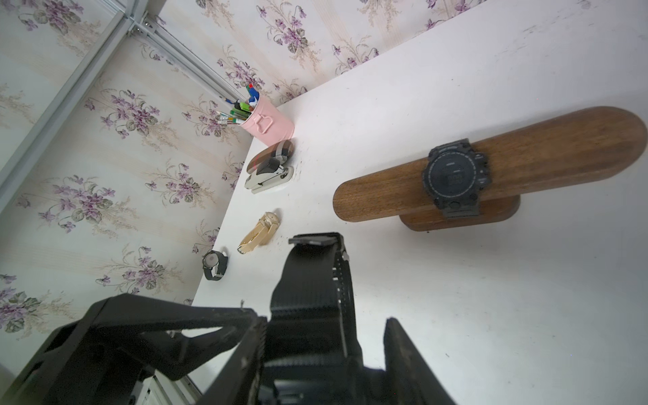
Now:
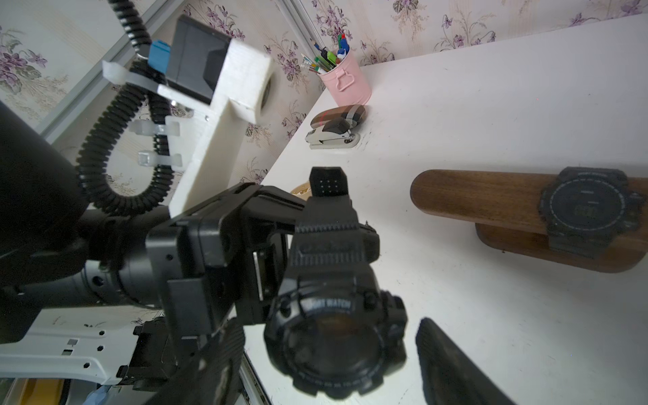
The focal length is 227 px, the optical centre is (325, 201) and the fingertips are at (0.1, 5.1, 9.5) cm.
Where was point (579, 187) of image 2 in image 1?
[444, 162]
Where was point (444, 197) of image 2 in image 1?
[359, 203]
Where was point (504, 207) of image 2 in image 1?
[404, 196]
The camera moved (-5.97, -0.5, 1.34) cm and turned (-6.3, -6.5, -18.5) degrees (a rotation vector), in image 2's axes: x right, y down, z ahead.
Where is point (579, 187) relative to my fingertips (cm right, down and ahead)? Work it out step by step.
Match in image 1: (444, 162)
Lens distortion: small
Without the rotation = (444, 162) rotated by (6.3, 6.5, 18.5) degrees = (492, 181)
Shift in x = 492 - 579 = -87 px
Pixels from centre = 492 - 325 = 167 px
Depth = (focal length * move right - pixels from centre * move ahead) / shift = (227 * (-5.97) - 167 * 1.34) / (-87) = (-1355.19 - 223.78) / (-87) = -1578.97 / (-87) = 18.1 cm
Right of the camera = (x - centre x) * depth / focal length = (579 - 325) * 18.1 / 227 = 20.3 cm
Down from the camera = (y - centre y) * depth / focal length = (187 - 201) * 18.1 / 227 = -1.1 cm
From the fingertips = (right, down, depth) - fingertips = (20.3, -1.1, 18.1) - (0.1, 5.1, 9.5) = (20.2, -6.2, 8.6) cm
Is that point where the fingertips would close? no
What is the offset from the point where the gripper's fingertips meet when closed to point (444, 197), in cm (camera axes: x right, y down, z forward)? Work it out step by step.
Match in image 1: (359, 203)
Lens distortion: small
Without the rotation = (359, 203) rotated by (6.3, 6.5, 18.5) degrees = (387, 193)
Shift in x = 387 - 444 = -57 px
Pixels from centre = 387 - 325 = 62 px
Depth = (focal length * move right - pixels from centre * move ahead) / shift = (227 * (-5.97) - 62 * 1.34) / (-57) = (-1355.19 - 83.08) / (-57) = -1438.27 / (-57) = 25.2 cm
Right of the camera = (x - centre x) * depth / focal length = (444 - 325) * 25.2 / 227 = 13.2 cm
Down from the camera = (y - centre y) * depth / focal length = (197 - 201) * 25.2 / 227 = -0.4 cm
From the fingertips = (right, down, depth) - fingertips = (13.2, -0.4, 25.2) - (0.1, 5.1, 9.5) = (13.1, -5.5, 15.7) cm
Is that point where the fingertips would close? no
